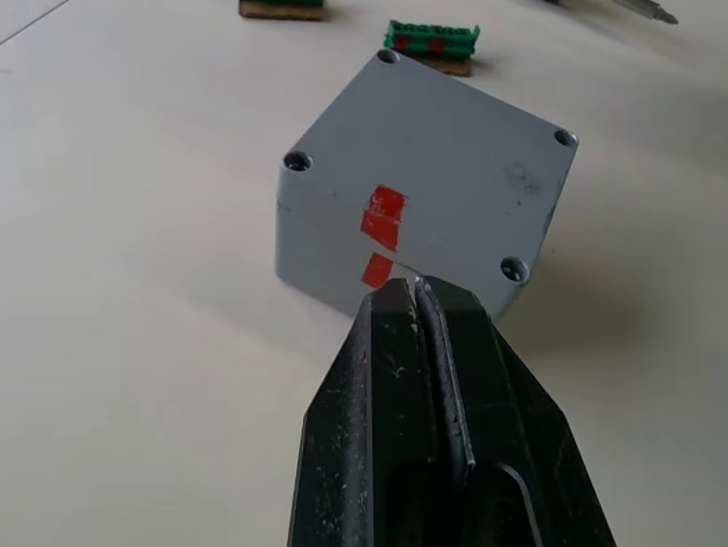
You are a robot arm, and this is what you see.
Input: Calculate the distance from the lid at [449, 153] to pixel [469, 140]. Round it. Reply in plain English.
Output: Just about 1 centimetre.
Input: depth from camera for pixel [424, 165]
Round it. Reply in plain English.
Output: It's about 17 centimetres away.
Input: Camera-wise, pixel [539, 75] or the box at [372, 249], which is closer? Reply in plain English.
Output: Looks like the box at [372, 249].
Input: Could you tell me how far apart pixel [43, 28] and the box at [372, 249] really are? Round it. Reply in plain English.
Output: I get 21 centimetres.
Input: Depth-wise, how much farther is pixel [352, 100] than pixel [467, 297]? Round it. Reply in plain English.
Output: Around 9 centimetres, I think.
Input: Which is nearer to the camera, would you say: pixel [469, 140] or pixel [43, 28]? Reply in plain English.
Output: Pixel [469, 140] is closer.
